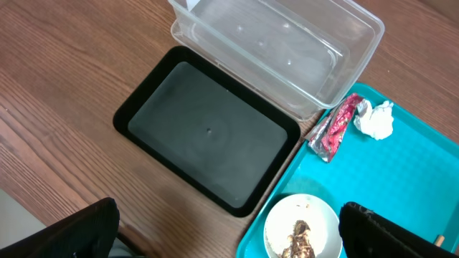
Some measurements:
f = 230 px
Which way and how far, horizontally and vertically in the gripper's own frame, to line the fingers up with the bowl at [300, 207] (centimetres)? Right 11.6 centimeters / down 21.3 centimeters.
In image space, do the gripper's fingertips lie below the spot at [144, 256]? No.
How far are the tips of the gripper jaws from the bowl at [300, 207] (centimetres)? 32.6 centimeters.
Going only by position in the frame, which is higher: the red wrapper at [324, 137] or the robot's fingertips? The red wrapper at [324, 137].
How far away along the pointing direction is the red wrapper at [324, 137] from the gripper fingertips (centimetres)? 28.4 centimeters.
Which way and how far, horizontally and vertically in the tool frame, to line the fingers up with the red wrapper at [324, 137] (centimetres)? Right 16.3 centimeters / down 11.7 centimeters.
